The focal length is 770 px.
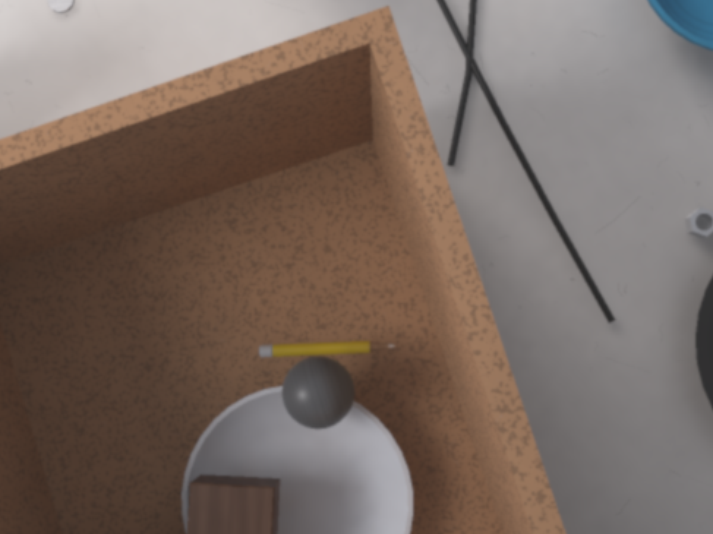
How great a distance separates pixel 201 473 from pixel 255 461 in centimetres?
3.5

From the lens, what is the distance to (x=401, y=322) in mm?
495

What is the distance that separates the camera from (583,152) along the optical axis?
50.5 cm

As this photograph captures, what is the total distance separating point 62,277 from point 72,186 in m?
0.128

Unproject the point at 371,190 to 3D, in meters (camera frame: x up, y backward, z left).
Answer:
(0.049, -0.503, -0.009)

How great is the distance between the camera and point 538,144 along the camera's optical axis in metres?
0.506

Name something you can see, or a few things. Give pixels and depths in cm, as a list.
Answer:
- ball (318, 392): 42.5 cm
- pen (321, 348): 48.7 cm

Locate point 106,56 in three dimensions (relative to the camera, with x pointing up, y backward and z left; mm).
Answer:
(143, -520, 170)

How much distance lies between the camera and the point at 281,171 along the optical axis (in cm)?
50.6

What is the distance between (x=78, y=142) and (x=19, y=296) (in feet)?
0.678

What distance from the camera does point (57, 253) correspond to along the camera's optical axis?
1.660 feet

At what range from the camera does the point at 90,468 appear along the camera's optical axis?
49.3cm

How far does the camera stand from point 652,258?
49.7 cm

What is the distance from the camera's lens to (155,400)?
495mm
